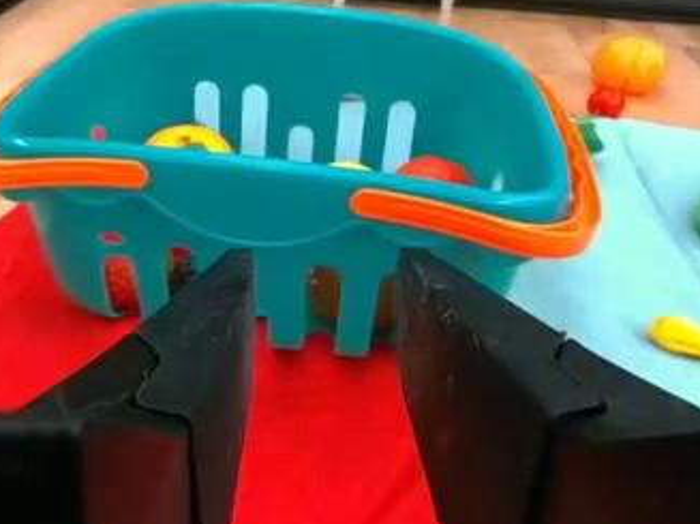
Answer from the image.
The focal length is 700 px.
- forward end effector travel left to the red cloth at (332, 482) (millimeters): 90
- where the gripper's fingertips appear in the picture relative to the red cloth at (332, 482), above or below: above
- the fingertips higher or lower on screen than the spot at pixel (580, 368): higher
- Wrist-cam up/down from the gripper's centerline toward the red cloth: down
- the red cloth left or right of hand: right
